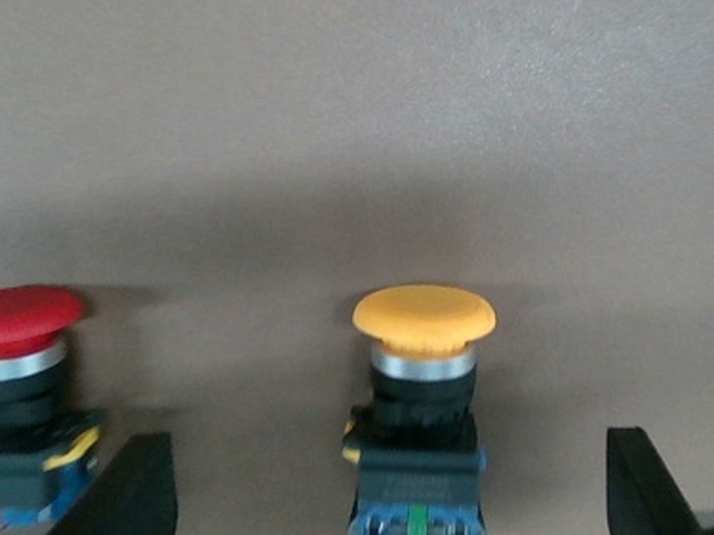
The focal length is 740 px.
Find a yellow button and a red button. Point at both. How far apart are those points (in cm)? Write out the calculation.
Yellow button: at (419, 320), depth ≈ 20.0 cm
Red button: at (0, 324), depth ≈ 19.6 cm
Offset in the image plane ≈ 11.2 cm
Depth offset = 20.0 − 19.6 = 0.4 cm
Total distance = √(offset in the image plane² + depth offset²) = √(11.2² + 0.4²) = 11.2 cm
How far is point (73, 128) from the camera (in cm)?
21.7
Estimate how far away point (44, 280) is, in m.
0.220
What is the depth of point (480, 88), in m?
0.218
